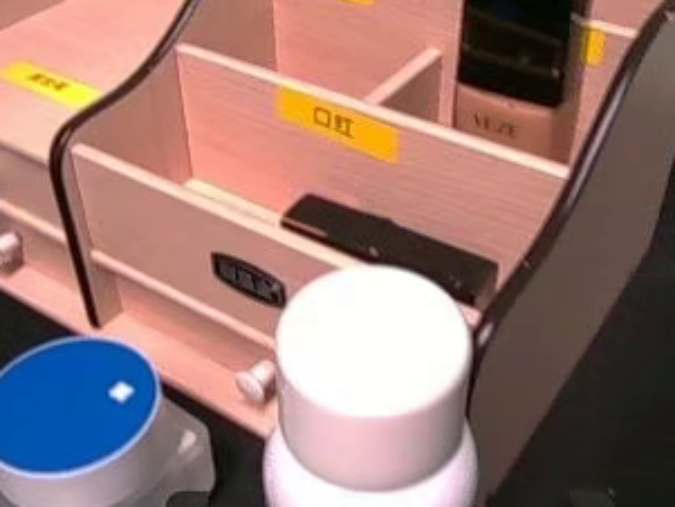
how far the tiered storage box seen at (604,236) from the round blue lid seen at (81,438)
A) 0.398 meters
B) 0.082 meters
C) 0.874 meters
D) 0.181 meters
D

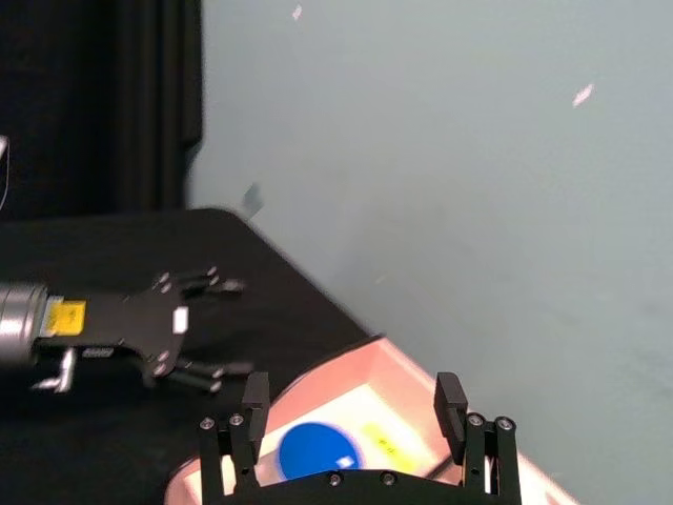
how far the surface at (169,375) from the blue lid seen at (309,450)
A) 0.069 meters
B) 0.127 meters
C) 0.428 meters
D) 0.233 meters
B

